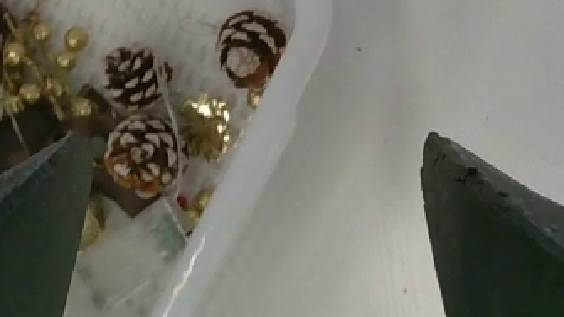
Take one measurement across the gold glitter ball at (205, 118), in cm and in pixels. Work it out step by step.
Physical size ~ 3.7 cm
Opposite edges: (202, 93), (211, 160)
Size in the image = sqrt((211 - 202)**2 + (160 - 93)**2) = 68 px
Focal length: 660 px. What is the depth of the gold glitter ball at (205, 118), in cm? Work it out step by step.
Distance from the camera = focal length * physical size / size in the image = 660 * 3.7 / 68 = 35.9 cm
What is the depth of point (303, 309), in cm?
34.7
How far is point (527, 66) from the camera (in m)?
0.325
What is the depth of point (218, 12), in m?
0.376
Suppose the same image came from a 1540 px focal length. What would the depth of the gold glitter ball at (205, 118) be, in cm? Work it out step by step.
Distance from the camera = focal length * physical size / size in the image = 1540 * 3.7 / 68 = 83.8 cm
